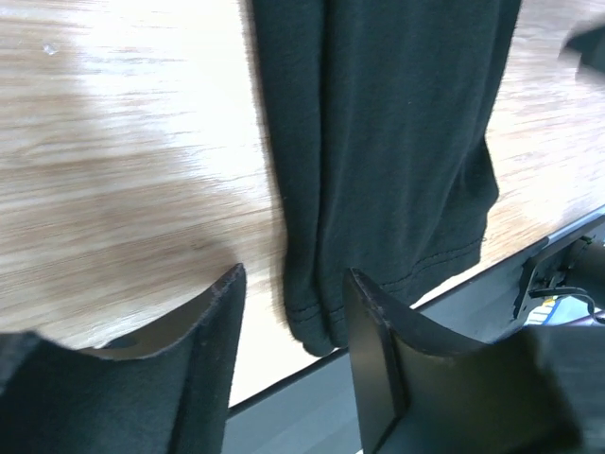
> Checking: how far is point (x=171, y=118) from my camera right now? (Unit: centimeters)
11.3
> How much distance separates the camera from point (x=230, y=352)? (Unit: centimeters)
10.9
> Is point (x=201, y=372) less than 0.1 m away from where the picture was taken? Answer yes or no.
Yes
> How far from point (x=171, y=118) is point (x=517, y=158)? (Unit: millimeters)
243
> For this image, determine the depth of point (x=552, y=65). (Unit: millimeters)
242
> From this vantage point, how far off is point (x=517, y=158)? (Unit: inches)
10.3
